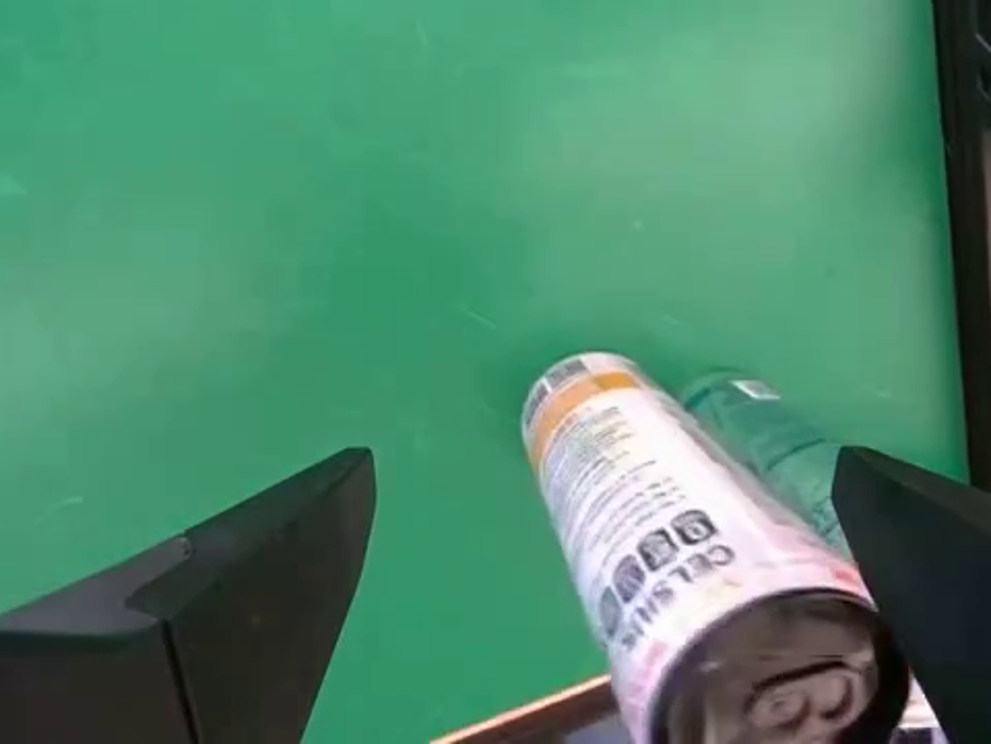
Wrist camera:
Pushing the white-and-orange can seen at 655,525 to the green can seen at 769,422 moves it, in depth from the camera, farther
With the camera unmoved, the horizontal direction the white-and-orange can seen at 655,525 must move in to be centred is left.
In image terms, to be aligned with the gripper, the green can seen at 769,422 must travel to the left.
